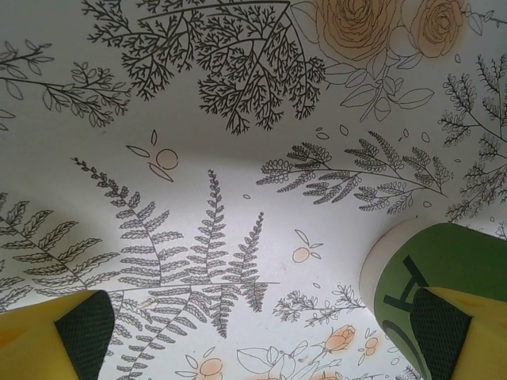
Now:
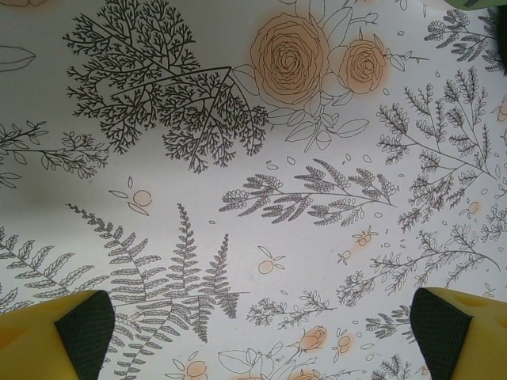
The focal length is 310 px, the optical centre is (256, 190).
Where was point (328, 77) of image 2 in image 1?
[398, 32]
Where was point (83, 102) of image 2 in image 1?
[102, 24]
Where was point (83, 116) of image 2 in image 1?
[101, 43]
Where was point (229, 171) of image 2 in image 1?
[273, 135]
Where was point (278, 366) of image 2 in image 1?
[300, 367]
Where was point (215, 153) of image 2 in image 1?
[260, 112]
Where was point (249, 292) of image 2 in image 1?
[278, 283]
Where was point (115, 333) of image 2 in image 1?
[121, 322]
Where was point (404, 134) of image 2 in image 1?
[468, 112]
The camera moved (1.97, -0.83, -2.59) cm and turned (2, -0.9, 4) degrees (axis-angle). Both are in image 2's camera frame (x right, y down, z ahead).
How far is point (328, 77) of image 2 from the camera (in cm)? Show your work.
Same point in image 1: (398, 32)
Lens distortion: small
Without the rotation = (398, 32) rotated by (-2, 0.9, -4) degrees = (390, 35)
Shift in x = 390 − 328 = 62 px
Pixels from centre = 390 − 256 = 134 px
Depth = (focal length × move right − pixels from centre × move ahead) / shift = (310 × 1.97 − 134 × (-2.59)) / 62 = (610.7 − (-347.06)) / 62 = 957.76 / 62 = 15.4 cm
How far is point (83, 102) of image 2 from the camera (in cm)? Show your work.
Same point in image 1: (102, 24)
Lens distortion: small
Without the rotation = (102, 24) rotated by (-2, 0.9, -4) degrees = (100, 49)
Shift in y = 49 − 102 = -53 px
Pixels from centre = 49 − 190 = -141 px
Depth = (focal length × move down − pixels from centre × move ahead) / shift = (310 × (-0.83) − (-141) × (-2.59)) / (-53) = (-257.3 − 365.19) / (-53) = -622.49 / (-53) = 11.7 cm
